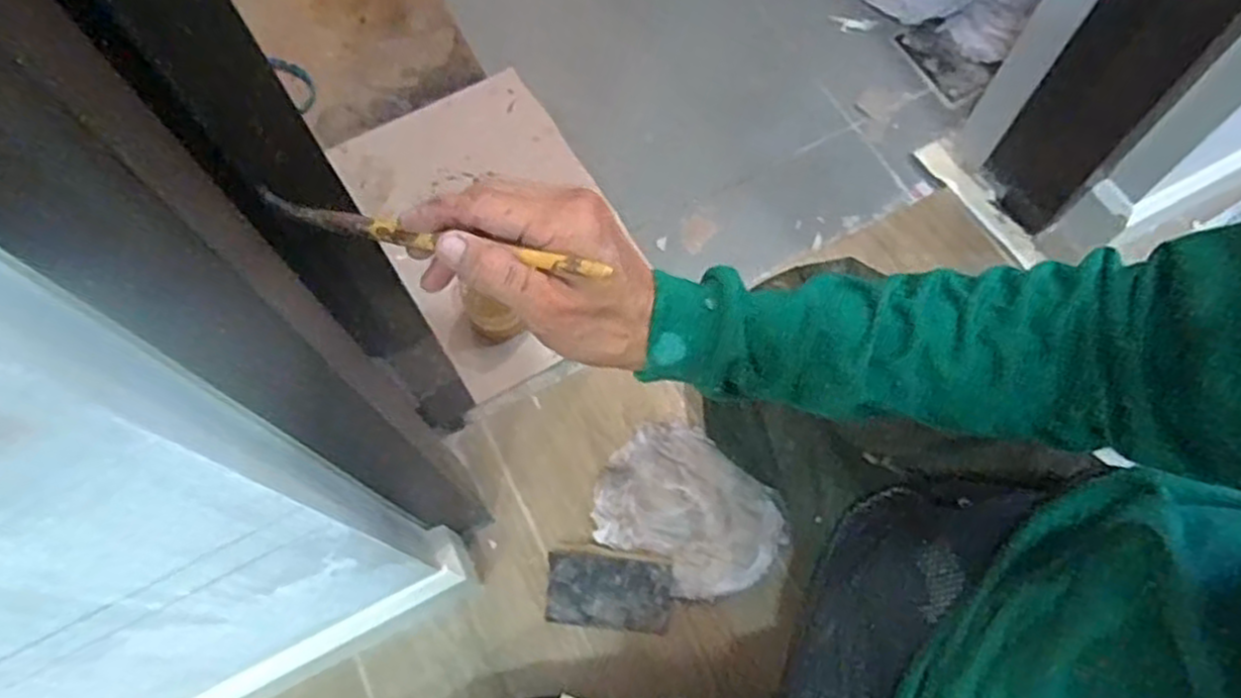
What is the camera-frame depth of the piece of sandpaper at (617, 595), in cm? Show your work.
Edges: (546, 583), (674, 596)
True span across the line of sight ≈ 12.4 cm
Apparent span = √((674 − 546)² + (596 − 583)²) = 129 px
Focal length ≈ 770 px
Distance = focal length × true span / apparent span = 770 × 12.4 / 129 = 74.0 cm
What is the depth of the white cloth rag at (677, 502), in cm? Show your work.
Edges: (612, 455), (760, 584)
True span across the line of sight ≈ 19.4 cm
Apparent span = √((760 − 612)² + (584 − 455)²) = 196 px
Distance = focal length × true span / apparent span = 770 × 19.4 / 196 = 76.2 cm
